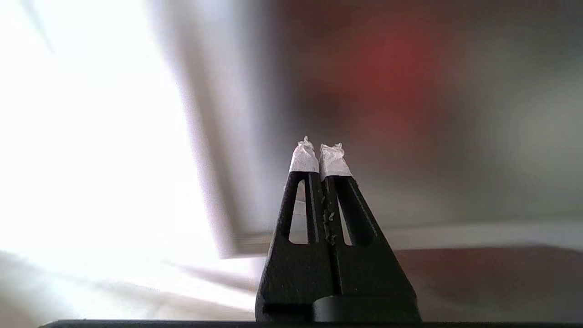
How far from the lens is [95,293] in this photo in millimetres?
1385

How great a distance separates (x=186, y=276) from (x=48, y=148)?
0.68m

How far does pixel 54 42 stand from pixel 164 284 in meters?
0.99

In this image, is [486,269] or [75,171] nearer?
[486,269]

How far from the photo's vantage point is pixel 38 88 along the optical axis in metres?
0.81

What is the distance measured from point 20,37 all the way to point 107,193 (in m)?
0.51

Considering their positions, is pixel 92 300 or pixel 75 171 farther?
pixel 92 300

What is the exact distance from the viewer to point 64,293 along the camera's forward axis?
1394mm

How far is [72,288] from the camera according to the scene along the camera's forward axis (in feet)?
4.64

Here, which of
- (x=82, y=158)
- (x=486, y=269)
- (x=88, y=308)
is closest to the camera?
(x=486, y=269)

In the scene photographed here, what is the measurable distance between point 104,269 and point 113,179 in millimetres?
682

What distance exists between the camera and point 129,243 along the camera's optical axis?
3.844 ft

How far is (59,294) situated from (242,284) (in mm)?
952

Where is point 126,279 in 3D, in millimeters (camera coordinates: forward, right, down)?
(1361, -771, 526)

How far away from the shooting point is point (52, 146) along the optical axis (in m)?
0.94

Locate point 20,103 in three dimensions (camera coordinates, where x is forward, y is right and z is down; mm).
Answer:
(868, -803, -181)

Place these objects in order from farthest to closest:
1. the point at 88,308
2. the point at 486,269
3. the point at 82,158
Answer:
the point at 88,308 → the point at 82,158 → the point at 486,269

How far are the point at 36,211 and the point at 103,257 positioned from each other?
0.33m

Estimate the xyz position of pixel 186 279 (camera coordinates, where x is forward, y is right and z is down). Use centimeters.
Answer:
(121.2, -44.0, 47.1)

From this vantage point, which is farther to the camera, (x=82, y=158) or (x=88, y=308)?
(x=88, y=308)

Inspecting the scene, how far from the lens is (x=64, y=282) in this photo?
4.743 feet

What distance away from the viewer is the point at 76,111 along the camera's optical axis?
2.716ft

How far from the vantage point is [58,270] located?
1.50 metres
